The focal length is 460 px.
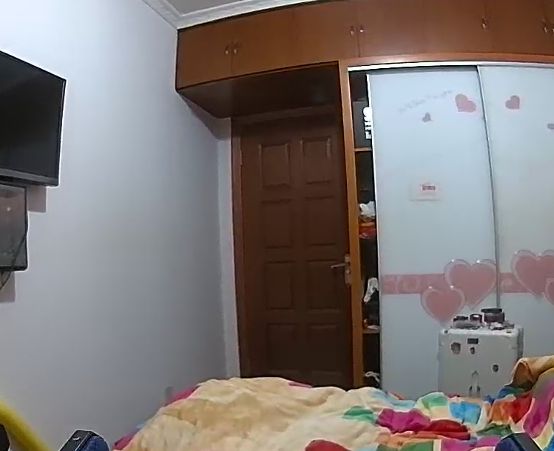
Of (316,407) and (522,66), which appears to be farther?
(522,66)

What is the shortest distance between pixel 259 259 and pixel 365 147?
1118 millimetres

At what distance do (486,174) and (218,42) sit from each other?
1.75m

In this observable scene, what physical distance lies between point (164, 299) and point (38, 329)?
967mm

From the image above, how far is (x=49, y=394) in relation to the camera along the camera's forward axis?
59.29 inches

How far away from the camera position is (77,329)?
1.73 m

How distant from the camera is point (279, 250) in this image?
3.09 meters

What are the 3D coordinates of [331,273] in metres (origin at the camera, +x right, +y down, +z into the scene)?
(0.354, 0.309, 2.949)

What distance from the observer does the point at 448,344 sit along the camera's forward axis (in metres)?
1.83

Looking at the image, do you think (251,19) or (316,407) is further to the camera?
(251,19)

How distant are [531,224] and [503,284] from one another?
344mm

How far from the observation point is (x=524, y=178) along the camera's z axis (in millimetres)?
2104

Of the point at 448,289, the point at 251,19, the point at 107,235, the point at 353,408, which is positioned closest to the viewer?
the point at 353,408

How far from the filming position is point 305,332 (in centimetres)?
295.6

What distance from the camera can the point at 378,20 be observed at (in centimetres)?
239.9

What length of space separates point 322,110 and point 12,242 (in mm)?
2254

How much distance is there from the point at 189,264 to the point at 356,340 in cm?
111.7

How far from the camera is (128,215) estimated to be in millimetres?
2188

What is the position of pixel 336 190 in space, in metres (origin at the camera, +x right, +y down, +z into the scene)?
(0.389, -0.233, 2.998)

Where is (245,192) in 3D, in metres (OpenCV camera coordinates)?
(-0.223, -0.236, 3.217)

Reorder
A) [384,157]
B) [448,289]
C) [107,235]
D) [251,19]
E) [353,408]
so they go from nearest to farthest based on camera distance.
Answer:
[353,408] → [107,235] → [448,289] → [384,157] → [251,19]

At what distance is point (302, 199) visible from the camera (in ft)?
10.07

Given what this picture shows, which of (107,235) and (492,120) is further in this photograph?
(492,120)
